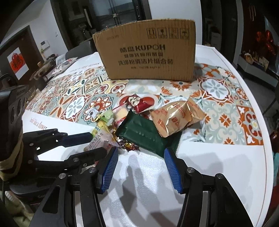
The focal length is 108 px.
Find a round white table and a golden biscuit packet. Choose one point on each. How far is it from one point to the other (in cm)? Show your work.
Round white table: at (218, 171), depth ≈ 11.6 cm
Golden biscuit packet: at (176, 120), depth ≈ 14.4 cm
Difference in the image plane ≈ 10.0 cm
Depth difference = 14.4 − 11.6 = 2.8 cm
Straight-line distance = √(difference in the image plane² + depth difference²) = √(10.0² + 2.8²) = 10.4 cm
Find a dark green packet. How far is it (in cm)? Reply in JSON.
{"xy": [141, 132], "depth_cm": 15.4}
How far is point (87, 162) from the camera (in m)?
0.12
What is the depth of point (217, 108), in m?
0.18
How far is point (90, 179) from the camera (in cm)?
6.6
